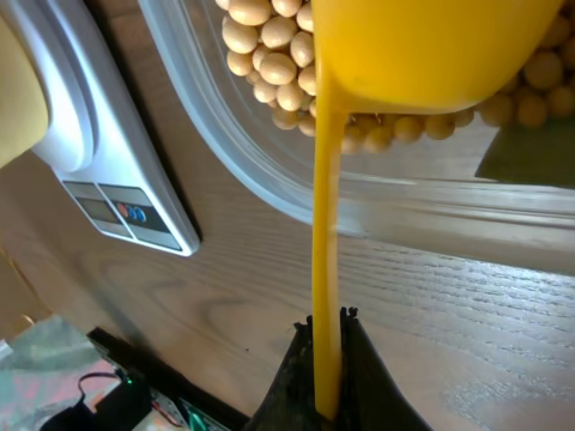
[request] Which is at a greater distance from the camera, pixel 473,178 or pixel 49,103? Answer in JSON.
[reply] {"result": "pixel 49,103"}
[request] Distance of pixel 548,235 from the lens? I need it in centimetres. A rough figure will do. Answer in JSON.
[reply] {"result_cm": 6}
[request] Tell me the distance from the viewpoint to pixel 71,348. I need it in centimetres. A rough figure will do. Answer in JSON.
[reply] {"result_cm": 106}
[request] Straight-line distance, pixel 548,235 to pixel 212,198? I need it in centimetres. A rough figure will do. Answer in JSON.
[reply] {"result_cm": 21}
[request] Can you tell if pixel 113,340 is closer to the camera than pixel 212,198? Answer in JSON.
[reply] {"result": false}
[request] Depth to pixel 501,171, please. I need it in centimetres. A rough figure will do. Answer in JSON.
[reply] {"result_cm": 7}
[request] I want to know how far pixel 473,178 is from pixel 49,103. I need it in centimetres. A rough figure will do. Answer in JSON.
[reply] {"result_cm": 25}
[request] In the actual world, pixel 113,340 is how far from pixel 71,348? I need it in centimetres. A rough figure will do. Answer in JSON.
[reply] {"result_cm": 49}
